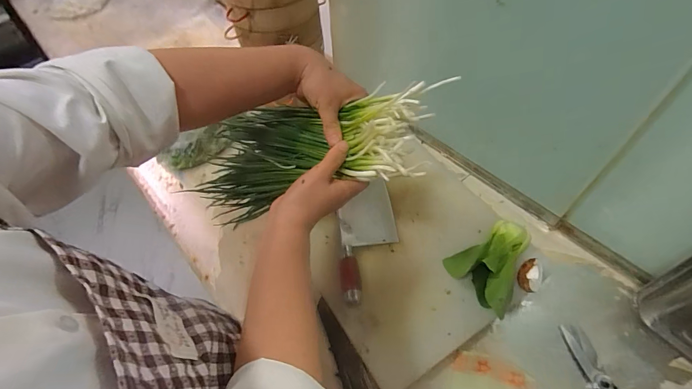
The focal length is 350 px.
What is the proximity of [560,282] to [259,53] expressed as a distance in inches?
22.82

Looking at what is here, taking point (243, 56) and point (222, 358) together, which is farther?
point (243, 56)

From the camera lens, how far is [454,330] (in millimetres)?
505

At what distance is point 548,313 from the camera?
1.810ft

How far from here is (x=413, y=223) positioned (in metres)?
0.62

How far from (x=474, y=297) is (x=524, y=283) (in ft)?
0.24

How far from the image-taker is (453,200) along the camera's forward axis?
64.7cm

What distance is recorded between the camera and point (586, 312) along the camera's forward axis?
1.808 ft

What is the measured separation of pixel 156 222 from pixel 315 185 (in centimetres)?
43.3

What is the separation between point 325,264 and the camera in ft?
1.96

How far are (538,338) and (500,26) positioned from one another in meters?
0.63

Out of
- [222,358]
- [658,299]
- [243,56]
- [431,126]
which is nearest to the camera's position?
[222,358]

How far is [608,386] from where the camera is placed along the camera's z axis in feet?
1.57

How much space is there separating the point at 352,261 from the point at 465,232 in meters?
0.21

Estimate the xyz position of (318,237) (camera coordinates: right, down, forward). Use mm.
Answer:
(-48, 76, 620)

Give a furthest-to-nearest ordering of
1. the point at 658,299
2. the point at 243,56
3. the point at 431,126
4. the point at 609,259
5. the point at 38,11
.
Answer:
the point at 38,11 > the point at 431,126 > the point at 609,259 > the point at 658,299 > the point at 243,56

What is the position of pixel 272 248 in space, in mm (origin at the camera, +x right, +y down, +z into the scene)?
(-81, 60, 382)

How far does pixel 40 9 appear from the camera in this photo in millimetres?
1263

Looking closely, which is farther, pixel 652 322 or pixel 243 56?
pixel 652 322

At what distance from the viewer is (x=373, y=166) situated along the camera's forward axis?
0.38 meters

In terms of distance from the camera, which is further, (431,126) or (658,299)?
(431,126)

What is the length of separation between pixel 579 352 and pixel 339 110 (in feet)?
1.63

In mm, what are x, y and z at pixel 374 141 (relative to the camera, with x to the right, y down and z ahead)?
(31, -58, 384)
